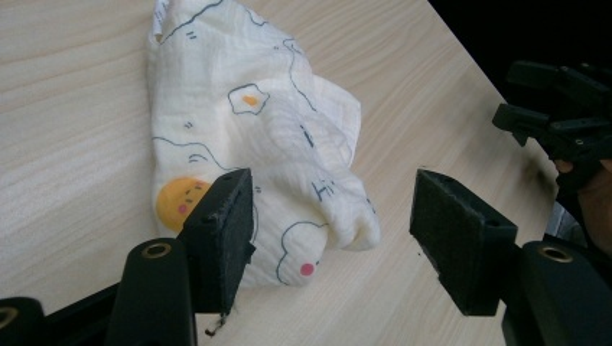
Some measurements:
[request] Camera distance of the point at (497, 146)? Round it.
[reply] Roughly 35 centimetres.
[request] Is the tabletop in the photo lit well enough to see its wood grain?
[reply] Yes, the light is good enough to make out the wood grain.
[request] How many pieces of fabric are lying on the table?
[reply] There is one piece of fabric on the table.
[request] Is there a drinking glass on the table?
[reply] No, there isn't one.
[request] Give me the depth of the cloth near (247, 121). Round it.
[reply] Roughly 19 centimetres.
